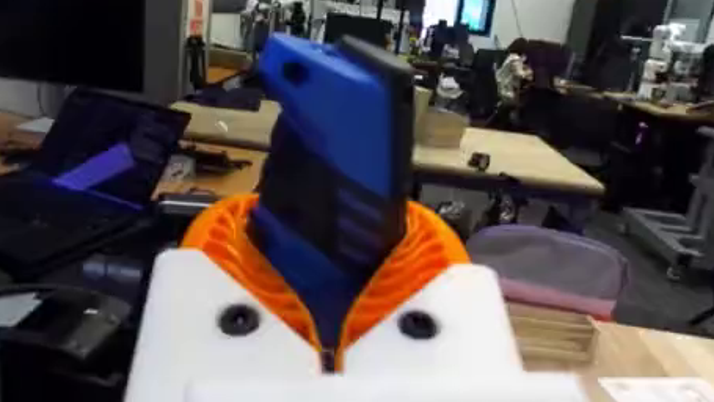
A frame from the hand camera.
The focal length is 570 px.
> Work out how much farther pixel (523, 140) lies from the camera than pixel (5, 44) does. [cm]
72 centimeters
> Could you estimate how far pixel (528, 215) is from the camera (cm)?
254 centimeters
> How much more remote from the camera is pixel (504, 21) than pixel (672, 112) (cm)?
302 centimeters
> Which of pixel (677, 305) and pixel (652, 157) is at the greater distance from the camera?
pixel (652, 157)
